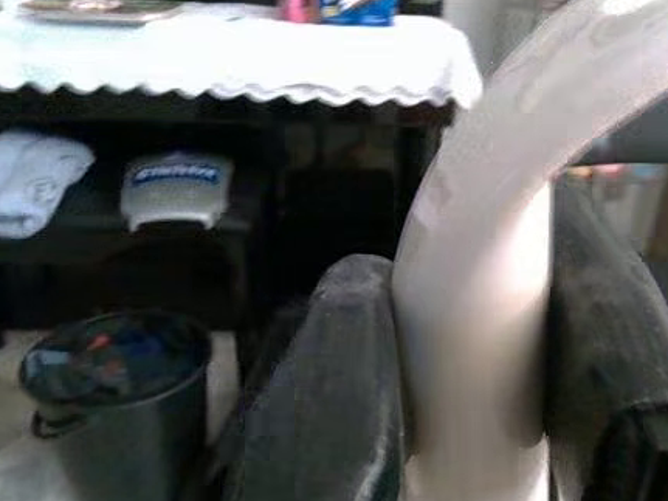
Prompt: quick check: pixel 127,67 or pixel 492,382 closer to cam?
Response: pixel 492,382

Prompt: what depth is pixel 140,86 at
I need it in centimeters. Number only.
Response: 97.0

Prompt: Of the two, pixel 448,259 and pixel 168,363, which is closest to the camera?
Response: pixel 448,259

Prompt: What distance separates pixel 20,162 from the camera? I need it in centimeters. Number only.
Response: 100.8

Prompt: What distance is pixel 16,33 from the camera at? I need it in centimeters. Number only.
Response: 95.1

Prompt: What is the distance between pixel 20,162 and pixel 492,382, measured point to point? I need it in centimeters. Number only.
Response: 106.7

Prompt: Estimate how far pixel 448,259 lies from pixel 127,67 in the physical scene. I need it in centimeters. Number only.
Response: 98.4

